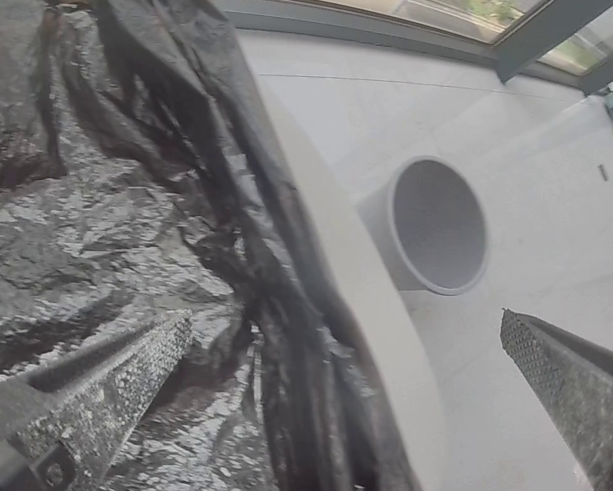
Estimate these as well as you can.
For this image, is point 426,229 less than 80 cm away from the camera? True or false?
True.
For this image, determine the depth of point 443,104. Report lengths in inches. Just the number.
35.6
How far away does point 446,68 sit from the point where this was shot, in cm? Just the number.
95.9
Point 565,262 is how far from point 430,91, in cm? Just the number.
84.0
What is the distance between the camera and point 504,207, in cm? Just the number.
93.0
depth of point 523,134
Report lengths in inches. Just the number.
43.4
